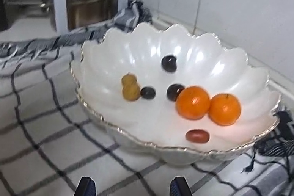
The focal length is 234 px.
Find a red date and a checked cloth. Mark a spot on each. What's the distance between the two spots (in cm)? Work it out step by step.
Red date: pixel (197, 136), depth ≈ 27.6 cm
Checked cloth: pixel (23, 132), depth ≈ 28.6 cm
Difference across the image ≈ 22.4 cm
Depth difference = 28.6 - 27.6 = 1.0 cm
Total distance = √(difference across the image² + depth difference²) = √(22.4² + 1.0²) = 22.4 cm
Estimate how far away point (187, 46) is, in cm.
39.3
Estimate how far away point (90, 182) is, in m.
0.113
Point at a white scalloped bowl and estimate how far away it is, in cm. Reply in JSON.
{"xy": [254, 79], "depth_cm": 32.2}
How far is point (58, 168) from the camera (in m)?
0.253
